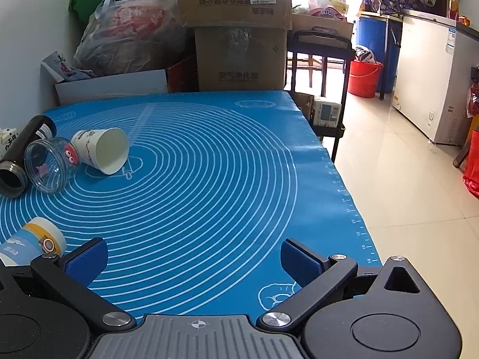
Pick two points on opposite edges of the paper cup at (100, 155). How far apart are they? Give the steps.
Physical size ~ 6.3 cm
Opposite edges: (98, 129), (102, 172)
Apparent size = sqrt((102 - 98)**2 + (172 - 129)**2) = 43 px
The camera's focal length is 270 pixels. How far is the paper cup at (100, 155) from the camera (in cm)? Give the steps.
Distance = focal length * physical size / apparent size = 270 * 6.3 / 43 = 39.6 cm
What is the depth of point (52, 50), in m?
0.707
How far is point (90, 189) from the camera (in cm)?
37.2
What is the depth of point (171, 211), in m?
0.324
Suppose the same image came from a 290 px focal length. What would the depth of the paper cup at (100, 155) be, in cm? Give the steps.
Distance = focal length * physical size / apparent size = 290 * 6.3 / 43 = 42.5 cm
